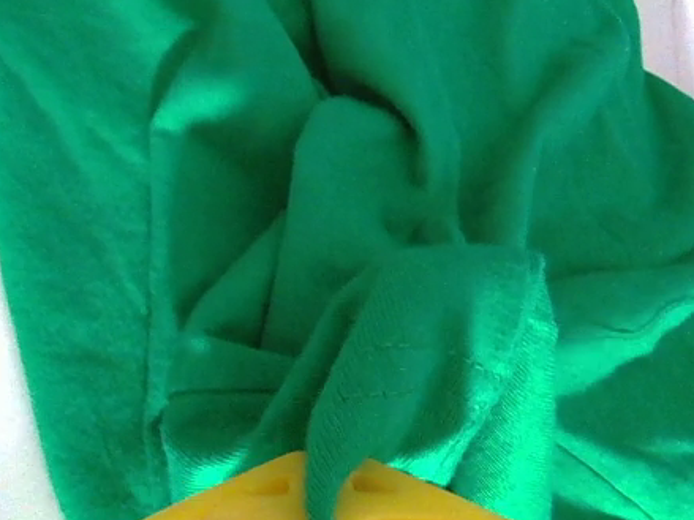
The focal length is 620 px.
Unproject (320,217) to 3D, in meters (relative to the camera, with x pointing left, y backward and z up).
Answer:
(0.006, -0.145, 0.010)

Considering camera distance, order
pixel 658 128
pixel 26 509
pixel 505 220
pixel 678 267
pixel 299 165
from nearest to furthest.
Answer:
pixel 26 509 < pixel 299 165 < pixel 505 220 < pixel 678 267 < pixel 658 128

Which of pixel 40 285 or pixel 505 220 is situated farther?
pixel 505 220

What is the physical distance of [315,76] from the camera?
16.8 centimetres

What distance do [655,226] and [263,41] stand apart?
156mm

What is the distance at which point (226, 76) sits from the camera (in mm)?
149

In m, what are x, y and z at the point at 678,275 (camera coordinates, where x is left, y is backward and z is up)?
(-0.107, -0.206, -0.005)

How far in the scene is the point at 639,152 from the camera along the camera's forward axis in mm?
245

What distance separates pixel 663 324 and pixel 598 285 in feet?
0.080

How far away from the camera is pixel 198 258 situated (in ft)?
0.482

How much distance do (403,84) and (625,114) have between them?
0.411ft

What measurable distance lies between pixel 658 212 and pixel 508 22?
0.289 ft

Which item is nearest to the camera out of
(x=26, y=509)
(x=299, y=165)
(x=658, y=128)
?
(x=26, y=509)

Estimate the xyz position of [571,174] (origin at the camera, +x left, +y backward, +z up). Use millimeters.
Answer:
(-78, -220, 30)

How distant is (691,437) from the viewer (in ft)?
0.640

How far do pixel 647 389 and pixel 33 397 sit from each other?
0.173 metres

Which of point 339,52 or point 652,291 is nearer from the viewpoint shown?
point 339,52

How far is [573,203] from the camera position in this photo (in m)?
0.217

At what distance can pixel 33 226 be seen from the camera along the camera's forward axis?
0.428 ft

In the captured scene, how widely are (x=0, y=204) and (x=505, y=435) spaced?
0.111 metres

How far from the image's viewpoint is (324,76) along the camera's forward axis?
0.170 meters

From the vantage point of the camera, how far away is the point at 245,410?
0.128 metres
